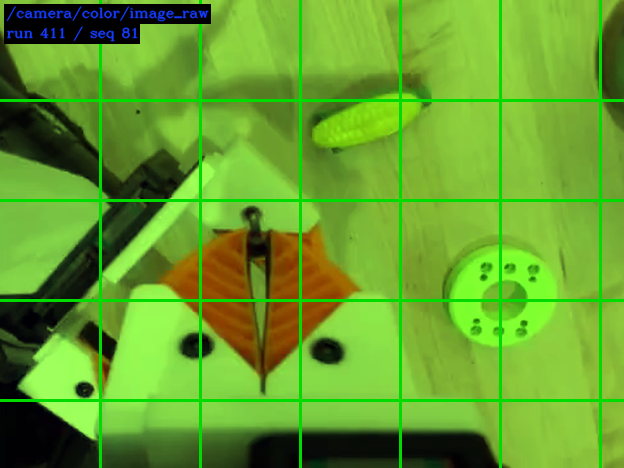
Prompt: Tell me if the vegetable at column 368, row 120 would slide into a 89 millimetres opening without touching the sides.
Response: yep

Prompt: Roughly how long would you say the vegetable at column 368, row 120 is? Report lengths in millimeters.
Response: 95

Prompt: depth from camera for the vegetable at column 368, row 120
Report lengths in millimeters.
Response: 356

